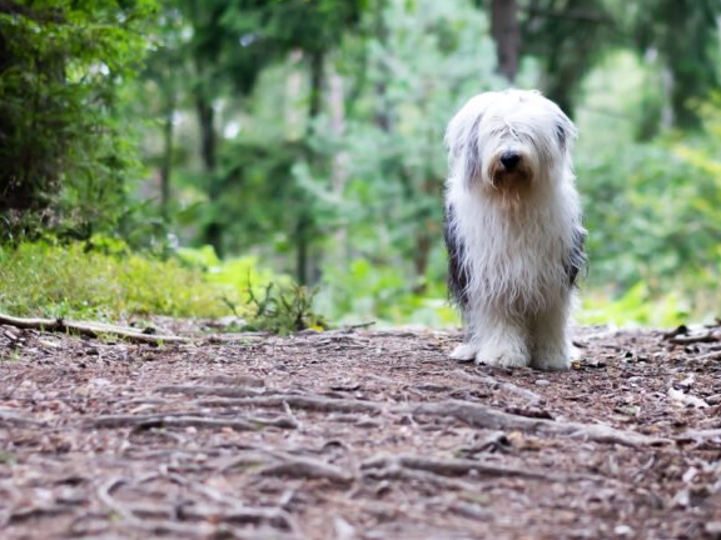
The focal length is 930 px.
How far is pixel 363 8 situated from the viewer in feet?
38.4

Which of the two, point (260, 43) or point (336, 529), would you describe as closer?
point (336, 529)

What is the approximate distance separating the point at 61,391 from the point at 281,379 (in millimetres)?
1021

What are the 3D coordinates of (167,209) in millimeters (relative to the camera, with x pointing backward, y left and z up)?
(-10965, 2293, 720)

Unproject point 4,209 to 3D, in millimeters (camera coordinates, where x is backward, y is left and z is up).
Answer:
(-7523, 2903, 495)

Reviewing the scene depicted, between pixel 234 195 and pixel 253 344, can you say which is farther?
pixel 234 195

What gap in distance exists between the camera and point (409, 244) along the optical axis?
14541 mm

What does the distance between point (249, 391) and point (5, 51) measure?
179 inches

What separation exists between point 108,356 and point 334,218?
8.87 meters

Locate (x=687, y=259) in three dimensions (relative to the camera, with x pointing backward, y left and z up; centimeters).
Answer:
(-1662, -584, 19)

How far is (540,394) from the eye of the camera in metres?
4.70

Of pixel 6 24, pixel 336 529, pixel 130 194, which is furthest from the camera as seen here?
pixel 130 194

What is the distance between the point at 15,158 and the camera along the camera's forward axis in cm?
747

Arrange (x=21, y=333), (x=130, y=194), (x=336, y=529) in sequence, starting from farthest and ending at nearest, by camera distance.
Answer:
(x=130, y=194)
(x=21, y=333)
(x=336, y=529)

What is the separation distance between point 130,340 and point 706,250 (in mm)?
13384

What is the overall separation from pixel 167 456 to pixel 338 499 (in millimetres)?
675

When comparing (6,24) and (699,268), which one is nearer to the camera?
(6,24)

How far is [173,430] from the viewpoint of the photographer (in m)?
3.64

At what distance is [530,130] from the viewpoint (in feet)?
17.0

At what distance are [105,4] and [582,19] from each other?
1124cm

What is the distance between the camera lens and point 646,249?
16.2 meters

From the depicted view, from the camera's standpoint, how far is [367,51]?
15.0 m

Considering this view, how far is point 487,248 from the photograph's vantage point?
5.46 metres
